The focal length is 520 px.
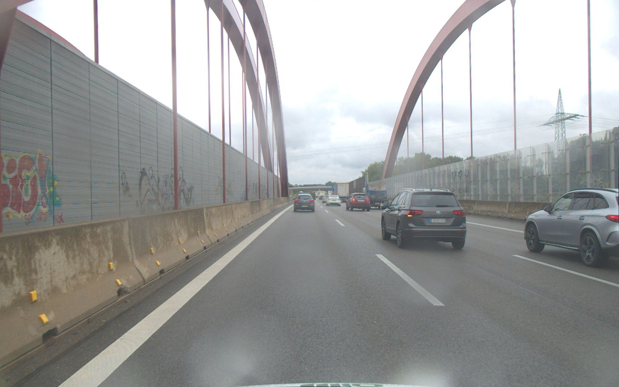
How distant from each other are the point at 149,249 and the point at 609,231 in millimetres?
9037

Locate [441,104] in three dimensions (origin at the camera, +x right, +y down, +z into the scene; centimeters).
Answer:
(1387, -902, 5699)

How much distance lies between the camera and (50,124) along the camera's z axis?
11.0 metres

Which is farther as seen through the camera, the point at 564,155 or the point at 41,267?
the point at 564,155

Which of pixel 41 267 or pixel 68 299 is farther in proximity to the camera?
pixel 68 299

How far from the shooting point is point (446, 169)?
167 feet

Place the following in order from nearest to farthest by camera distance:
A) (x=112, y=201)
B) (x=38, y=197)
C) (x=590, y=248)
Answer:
(x=38, y=197) → (x=590, y=248) → (x=112, y=201)

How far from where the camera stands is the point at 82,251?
6.22m

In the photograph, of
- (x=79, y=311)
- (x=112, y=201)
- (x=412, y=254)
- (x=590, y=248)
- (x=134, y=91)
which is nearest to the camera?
(x=79, y=311)

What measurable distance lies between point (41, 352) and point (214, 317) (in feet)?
6.57

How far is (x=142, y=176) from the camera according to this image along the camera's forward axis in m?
17.4

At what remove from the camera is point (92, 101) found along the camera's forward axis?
1333cm

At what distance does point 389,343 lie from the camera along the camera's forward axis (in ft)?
17.4

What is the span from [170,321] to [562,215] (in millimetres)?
10173

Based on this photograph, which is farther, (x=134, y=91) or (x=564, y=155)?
(x=564, y=155)

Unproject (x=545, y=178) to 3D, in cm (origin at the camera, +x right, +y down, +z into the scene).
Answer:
(1309, -66, 2944)

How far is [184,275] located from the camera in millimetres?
9405

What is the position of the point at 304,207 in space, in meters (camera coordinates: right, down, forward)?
(-0.76, 1.29, 40.80)

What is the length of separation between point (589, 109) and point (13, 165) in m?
26.7

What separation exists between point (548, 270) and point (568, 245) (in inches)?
84.9

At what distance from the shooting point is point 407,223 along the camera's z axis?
548 inches

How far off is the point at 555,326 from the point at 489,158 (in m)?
35.0

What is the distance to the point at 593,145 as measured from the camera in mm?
27314
